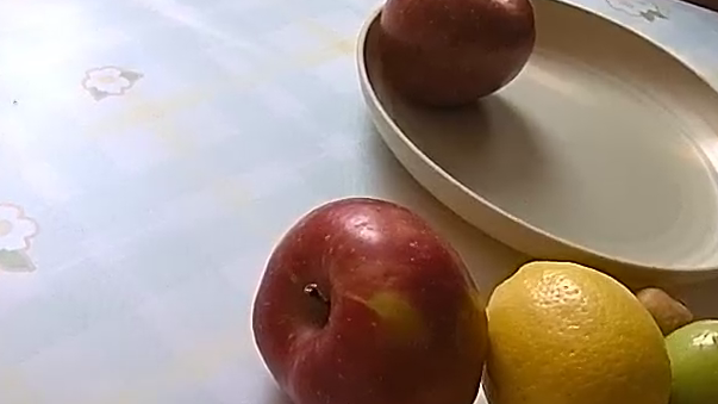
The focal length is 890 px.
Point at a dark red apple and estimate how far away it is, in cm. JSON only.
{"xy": [368, 310], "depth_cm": 21.8}
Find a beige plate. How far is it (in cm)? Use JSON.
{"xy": [613, 160], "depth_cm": 38.8}
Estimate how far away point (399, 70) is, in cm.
35.6
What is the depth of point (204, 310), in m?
0.272
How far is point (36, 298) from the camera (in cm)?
25.6
